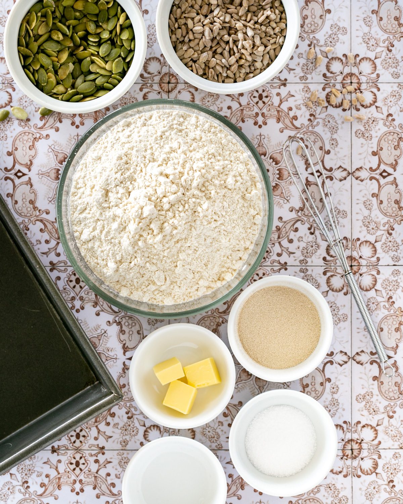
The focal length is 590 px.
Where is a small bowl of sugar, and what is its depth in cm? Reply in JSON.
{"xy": [282, 443], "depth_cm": 50.5}
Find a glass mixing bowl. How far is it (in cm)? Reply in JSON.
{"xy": [104, 287], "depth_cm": 46.4}
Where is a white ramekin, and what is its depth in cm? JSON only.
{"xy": [315, 464], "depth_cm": 50.1}
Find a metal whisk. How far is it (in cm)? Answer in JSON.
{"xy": [331, 233], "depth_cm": 51.9}
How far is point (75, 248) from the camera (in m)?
0.463
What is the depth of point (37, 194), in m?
0.512
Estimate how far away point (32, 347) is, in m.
0.492
